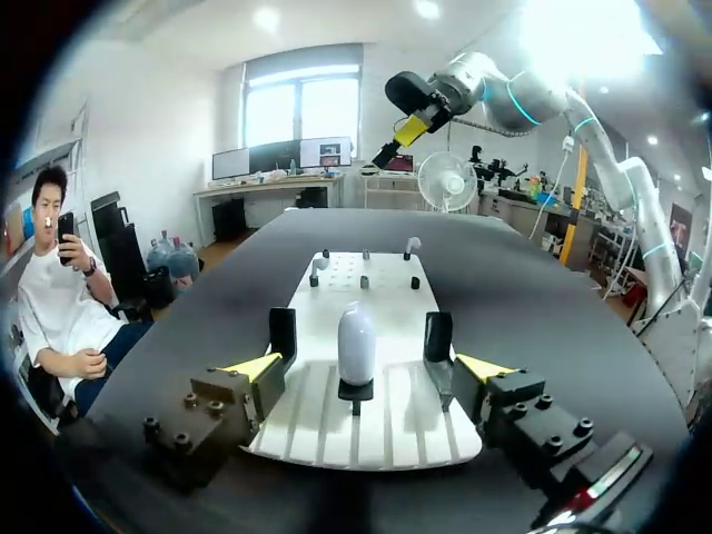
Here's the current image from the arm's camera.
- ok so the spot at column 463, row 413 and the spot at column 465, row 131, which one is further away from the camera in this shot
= spot at column 465, row 131
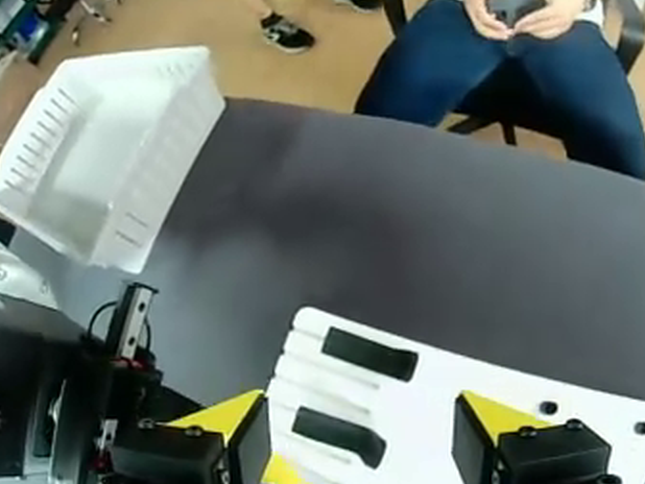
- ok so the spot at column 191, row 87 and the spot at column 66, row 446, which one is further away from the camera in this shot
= spot at column 191, row 87
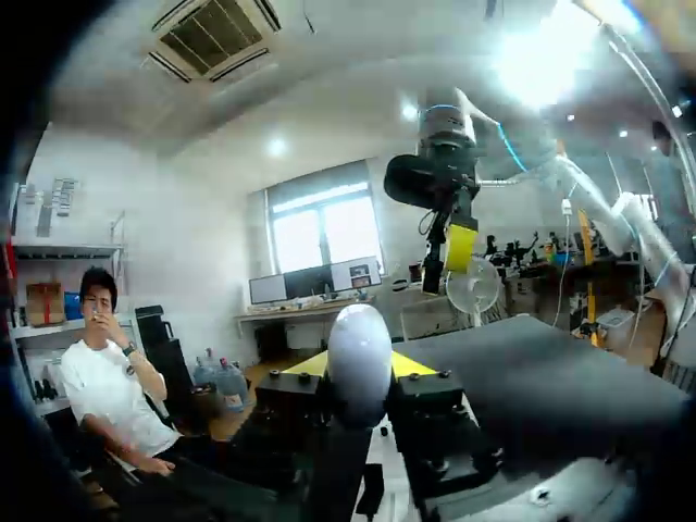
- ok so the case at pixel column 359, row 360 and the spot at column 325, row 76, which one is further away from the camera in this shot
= spot at column 325, row 76
